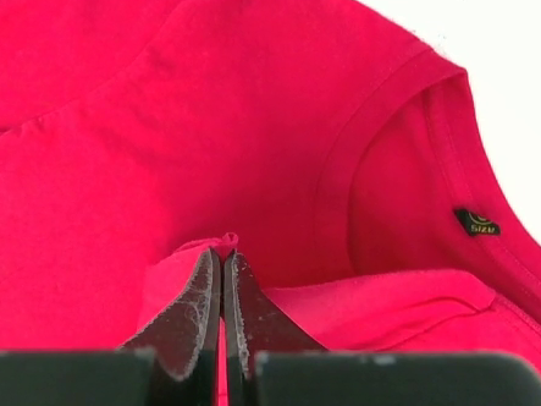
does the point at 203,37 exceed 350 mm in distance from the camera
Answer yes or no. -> No.
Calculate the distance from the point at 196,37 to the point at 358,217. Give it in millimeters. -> 140 mm.
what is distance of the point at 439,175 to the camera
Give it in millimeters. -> 257 mm.
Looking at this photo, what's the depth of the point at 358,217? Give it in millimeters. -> 269 mm.
